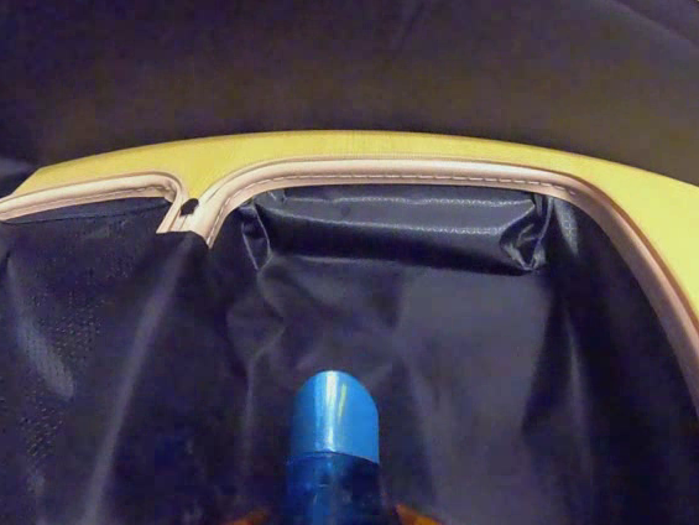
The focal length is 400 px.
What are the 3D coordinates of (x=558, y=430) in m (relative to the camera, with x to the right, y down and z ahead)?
(0.113, 0.094, 0.171)

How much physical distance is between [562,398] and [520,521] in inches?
3.15

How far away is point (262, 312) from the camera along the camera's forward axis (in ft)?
0.72

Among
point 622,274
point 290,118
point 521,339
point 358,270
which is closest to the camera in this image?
point 622,274

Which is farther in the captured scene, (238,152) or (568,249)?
(238,152)

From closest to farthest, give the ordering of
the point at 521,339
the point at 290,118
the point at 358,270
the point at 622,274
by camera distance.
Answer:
the point at 622,274, the point at 521,339, the point at 358,270, the point at 290,118

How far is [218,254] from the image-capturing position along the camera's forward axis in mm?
203

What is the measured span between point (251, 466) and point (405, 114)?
1.219 ft

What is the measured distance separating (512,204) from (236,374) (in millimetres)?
199

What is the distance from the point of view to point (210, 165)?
0.38 m

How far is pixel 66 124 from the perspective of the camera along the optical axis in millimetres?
350

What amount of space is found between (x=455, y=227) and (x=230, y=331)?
0.15 meters

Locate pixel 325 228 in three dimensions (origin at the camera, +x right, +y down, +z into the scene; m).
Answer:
(-0.014, -0.024, 0.240)

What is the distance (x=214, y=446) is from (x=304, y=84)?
0.35 meters

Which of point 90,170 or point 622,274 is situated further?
point 90,170

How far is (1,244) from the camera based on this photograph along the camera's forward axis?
0.779 feet

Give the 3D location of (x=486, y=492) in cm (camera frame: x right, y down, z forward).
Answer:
(6.8, 11.8, 14.9)

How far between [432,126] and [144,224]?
300 mm

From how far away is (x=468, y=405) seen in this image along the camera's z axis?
0.19 m

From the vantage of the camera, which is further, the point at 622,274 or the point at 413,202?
the point at 413,202

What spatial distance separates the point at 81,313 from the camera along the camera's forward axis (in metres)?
0.19

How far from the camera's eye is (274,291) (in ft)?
0.77

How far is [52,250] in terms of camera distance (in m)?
0.23
